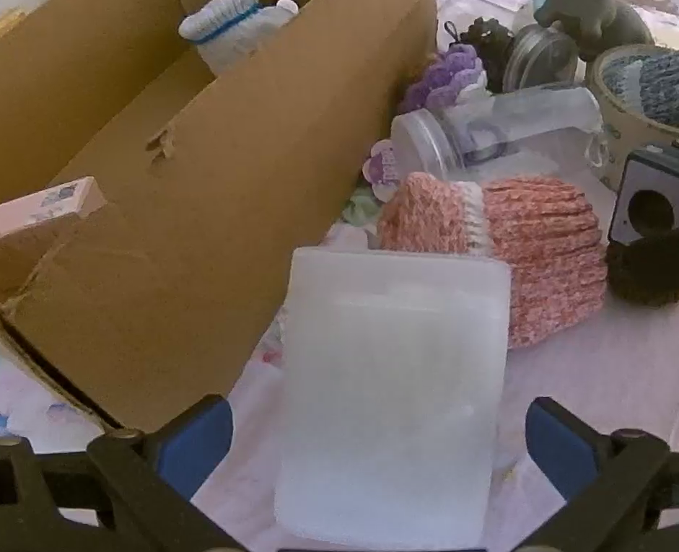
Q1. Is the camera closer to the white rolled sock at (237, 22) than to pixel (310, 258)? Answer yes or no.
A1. no

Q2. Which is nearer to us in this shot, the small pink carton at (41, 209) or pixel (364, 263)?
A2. pixel (364, 263)

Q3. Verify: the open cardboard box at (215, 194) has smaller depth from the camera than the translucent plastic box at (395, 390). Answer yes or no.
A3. no

